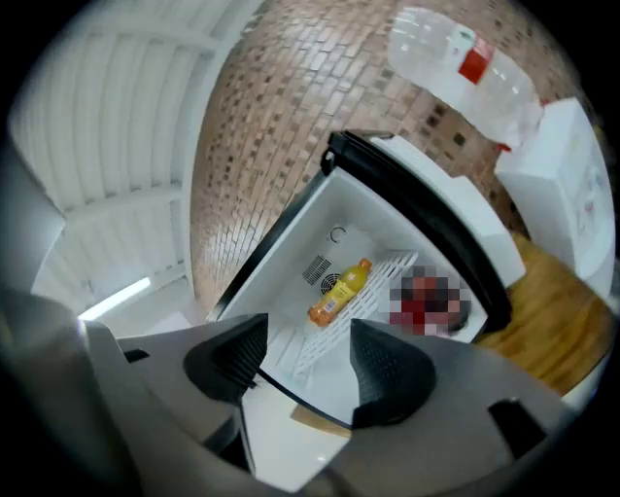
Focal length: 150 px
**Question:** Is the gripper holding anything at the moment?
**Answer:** Nothing, its jaws are open.

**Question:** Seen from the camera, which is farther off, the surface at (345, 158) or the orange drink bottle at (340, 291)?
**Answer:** the orange drink bottle at (340, 291)

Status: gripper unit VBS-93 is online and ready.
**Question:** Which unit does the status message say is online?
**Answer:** The status message says unit VBS-93 is online.

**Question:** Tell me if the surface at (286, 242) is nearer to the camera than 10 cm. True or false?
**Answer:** false

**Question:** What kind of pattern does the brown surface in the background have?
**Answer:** It has a pattern of small brick-like tiles in shades of tan and brown, with some darker ones mixed in.

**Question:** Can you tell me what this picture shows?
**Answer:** A gripper with open jaws is positioned over an open white container with a black rim, which holds a yellow-orange bottle and a pixelated item, with a large clear plastic bottle and a tiled surface nearby.

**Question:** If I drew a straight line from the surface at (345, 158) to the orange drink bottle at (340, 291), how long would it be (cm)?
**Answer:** 29.0 cm

